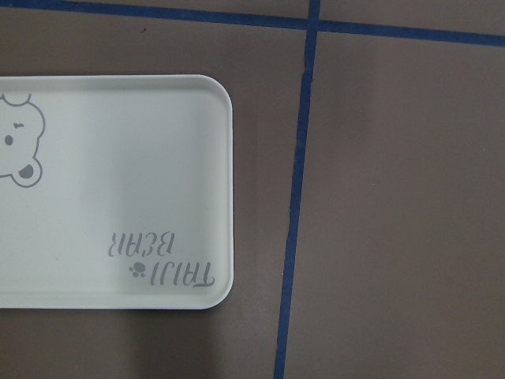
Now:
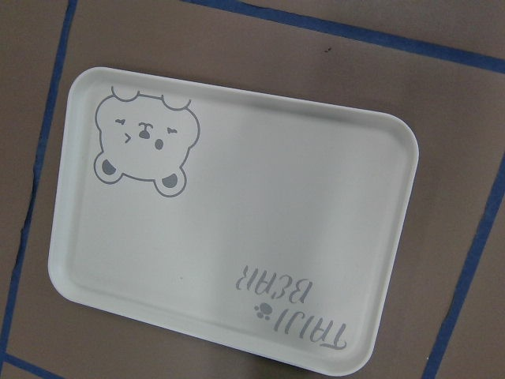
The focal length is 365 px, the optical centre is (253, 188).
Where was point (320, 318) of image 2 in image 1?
[188, 263]
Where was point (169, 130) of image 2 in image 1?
[16, 125]
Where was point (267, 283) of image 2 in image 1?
[136, 243]
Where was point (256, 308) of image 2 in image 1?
[130, 269]
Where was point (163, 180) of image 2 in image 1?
[20, 172]
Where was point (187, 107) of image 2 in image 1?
[28, 101]
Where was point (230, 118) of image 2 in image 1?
[70, 103]
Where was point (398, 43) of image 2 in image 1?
[199, 16]
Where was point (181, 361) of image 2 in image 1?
[73, 337]
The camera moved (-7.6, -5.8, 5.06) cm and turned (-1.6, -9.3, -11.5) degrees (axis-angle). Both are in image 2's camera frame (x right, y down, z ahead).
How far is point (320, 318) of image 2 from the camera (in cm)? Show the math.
In image 1: (188, 263)
Lens distortion: small
Without the rotation = (188, 263) rotated by (1.6, 9.3, 11.5) degrees = (235, 243)
Shift in x = 235 - 320 = -85 px
Pixels from centre = 235 - 253 = -18 px
Depth = (focal length * move right - pixels from centre * move ahead) / shift = (365 * (-7.6) - (-18) * 5.06) / (-85) = (-2774 - (-91.08)) / (-85) = -2682.92 / (-85) = 31.6 cm
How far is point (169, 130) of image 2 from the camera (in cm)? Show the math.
In image 1: (16, 125)
Lens distortion: small
Without the rotation = (16, 125) rotated by (1.6, 9.3, 11.5) degrees = (108, 83)
Shift in x = 108 - 169 = -61 px
Pixels from centre = 108 - 253 = -145 px
Depth = (focal length * move right - pixels from centre * move ahead) / shift = (365 * (-7.6) - (-145) * 5.06) / (-61) = (-2774 - (-733.7)) / (-61) = -2040.3 / (-61) = 33.4 cm
